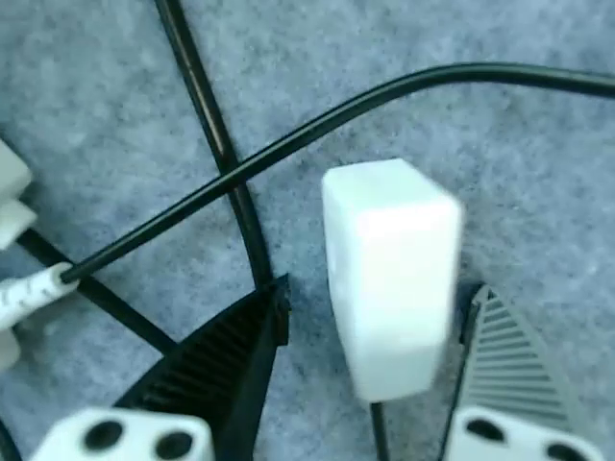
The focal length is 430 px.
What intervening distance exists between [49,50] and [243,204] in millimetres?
69

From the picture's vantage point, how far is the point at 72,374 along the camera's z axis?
0.162m

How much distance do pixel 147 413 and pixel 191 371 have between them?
1.4 centimetres

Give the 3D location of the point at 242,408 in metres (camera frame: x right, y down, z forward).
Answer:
(-0.013, 0.037, 0.090)

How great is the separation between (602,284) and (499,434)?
0.264ft

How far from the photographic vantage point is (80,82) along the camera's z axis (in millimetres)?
124

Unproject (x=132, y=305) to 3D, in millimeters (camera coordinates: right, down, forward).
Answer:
(-60, 26, 149)

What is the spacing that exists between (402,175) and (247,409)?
0.069 m

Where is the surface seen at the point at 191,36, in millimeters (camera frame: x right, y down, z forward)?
(-31, -52, 117)

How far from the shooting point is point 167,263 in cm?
14.2

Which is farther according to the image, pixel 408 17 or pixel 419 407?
pixel 419 407

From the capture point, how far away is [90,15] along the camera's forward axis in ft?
0.388

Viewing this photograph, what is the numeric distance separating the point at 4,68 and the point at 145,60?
0.042 meters

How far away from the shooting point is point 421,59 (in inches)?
4.51

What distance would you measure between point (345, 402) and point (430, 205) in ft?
0.286

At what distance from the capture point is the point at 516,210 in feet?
0.409

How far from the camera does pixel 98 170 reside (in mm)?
134

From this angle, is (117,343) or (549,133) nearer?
(549,133)

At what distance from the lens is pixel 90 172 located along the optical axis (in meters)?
0.134

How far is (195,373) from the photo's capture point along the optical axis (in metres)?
0.092
